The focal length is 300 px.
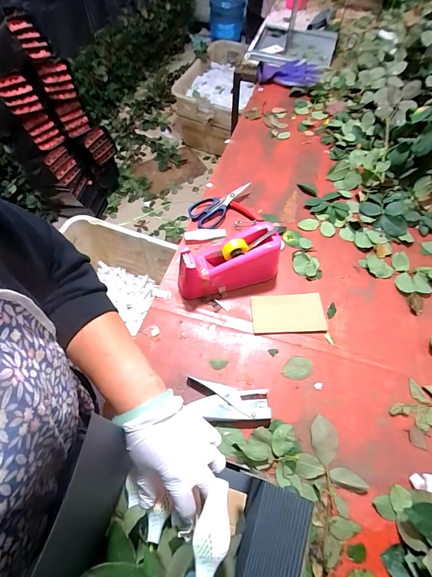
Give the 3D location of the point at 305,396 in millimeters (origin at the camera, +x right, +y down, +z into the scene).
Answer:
(154, 187, 527)

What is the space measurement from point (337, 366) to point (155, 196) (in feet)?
4.886

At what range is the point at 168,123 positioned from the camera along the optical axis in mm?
2100

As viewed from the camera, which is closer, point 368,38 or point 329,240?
point 329,240

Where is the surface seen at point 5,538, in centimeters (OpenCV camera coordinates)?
(-16.8, 19.9, 24.2)

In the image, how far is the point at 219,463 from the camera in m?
0.347

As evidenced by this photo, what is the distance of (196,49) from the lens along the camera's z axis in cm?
155.6

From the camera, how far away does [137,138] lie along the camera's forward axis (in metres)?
2.043

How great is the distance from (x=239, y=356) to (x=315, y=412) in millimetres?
157

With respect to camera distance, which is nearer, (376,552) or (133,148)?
(376,552)

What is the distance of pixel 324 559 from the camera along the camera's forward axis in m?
0.416

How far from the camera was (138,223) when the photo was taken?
5.607 feet

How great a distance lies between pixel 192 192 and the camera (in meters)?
1.710

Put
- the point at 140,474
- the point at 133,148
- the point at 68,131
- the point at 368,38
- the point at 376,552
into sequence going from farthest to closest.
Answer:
the point at 133,148 > the point at 68,131 > the point at 368,38 > the point at 376,552 > the point at 140,474

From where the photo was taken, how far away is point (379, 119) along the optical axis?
2.630ft

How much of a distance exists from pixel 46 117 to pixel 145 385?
1.470 m

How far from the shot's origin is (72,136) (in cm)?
148.6

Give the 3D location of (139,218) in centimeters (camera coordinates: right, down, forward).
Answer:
(-43.1, -39.5, 170.6)

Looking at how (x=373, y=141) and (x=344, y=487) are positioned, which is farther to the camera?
(x=373, y=141)

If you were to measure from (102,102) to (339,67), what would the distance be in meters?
1.642

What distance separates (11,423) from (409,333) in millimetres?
628

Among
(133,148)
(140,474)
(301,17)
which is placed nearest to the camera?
(140,474)

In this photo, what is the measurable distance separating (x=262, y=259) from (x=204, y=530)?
1.354 feet
